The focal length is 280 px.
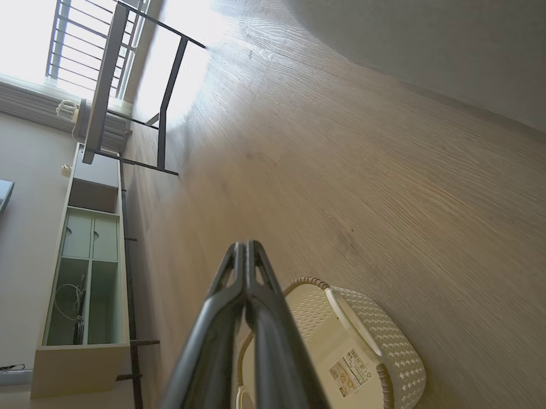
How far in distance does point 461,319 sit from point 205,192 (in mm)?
951

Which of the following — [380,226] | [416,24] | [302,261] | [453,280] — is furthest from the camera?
[302,261]

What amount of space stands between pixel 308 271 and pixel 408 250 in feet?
0.74

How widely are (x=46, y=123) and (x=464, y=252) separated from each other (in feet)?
11.39

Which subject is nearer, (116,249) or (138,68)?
(116,249)

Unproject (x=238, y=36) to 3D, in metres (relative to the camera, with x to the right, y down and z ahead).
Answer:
(-0.148, -0.727, 1.189)

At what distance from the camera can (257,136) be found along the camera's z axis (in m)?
0.92

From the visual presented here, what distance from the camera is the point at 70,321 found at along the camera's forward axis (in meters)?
1.24

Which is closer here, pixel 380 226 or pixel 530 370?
pixel 530 370

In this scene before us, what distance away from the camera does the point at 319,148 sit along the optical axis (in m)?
0.68

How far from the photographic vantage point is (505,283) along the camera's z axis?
1.227ft

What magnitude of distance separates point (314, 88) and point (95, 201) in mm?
1844

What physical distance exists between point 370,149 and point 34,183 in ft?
7.91

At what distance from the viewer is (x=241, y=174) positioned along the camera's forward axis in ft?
3.14

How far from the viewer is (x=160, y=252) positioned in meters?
1.48

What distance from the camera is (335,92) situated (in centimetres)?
67.9

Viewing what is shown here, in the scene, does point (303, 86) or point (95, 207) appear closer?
point (303, 86)

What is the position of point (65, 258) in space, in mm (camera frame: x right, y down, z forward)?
(-1069, 283, 1335)

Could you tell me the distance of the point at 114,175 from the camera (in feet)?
6.76

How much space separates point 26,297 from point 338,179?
65.94 inches

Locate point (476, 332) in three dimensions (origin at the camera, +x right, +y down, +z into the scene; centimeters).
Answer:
(26.5, 16.7, 38.6)

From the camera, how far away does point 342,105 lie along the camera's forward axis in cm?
65.3

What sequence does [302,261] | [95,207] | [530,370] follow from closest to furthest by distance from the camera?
[530,370] → [302,261] → [95,207]
